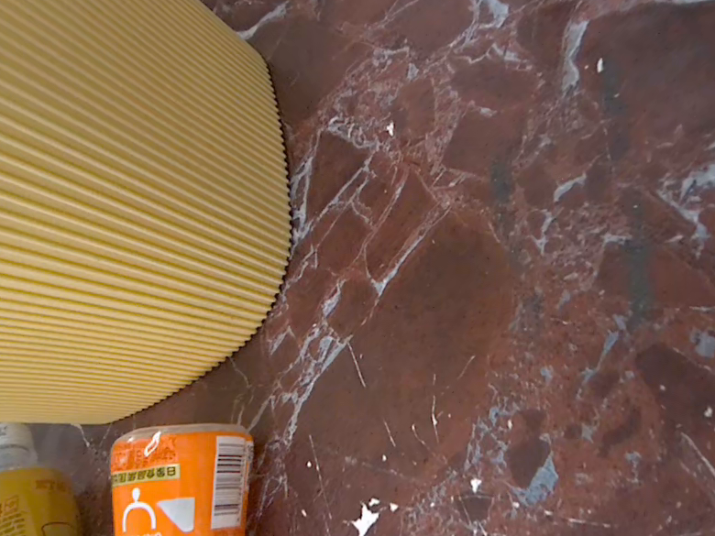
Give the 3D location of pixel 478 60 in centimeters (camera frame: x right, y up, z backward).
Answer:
(5.6, 9.0, -27.7)

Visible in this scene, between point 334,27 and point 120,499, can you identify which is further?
point 334,27

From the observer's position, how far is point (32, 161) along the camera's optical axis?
21.9 cm

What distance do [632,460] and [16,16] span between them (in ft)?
0.819

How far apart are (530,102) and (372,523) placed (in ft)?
0.571

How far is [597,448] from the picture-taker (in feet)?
0.671

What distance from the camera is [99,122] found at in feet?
0.781

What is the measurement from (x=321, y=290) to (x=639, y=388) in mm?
152

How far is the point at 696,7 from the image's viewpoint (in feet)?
0.720

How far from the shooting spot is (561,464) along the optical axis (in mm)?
210

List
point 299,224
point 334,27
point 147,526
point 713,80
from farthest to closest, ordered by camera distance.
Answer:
point 334,27
point 299,224
point 147,526
point 713,80

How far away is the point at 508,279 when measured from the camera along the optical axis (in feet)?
0.790

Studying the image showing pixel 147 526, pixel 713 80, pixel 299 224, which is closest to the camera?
pixel 713 80

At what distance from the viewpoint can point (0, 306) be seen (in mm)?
235

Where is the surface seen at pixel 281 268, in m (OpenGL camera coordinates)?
(-0.037, 0.000, -0.317)

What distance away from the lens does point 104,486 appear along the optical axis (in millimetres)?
367

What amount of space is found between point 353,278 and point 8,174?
0.141m

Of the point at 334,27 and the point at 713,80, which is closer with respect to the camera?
the point at 713,80

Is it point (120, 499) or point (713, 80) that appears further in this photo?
point (120, 499)

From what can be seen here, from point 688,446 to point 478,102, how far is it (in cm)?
15.5

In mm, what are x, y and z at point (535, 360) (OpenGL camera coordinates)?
(67, -32, -225)

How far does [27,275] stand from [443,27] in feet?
0.672

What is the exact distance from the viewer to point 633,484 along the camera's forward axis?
195 millimetres
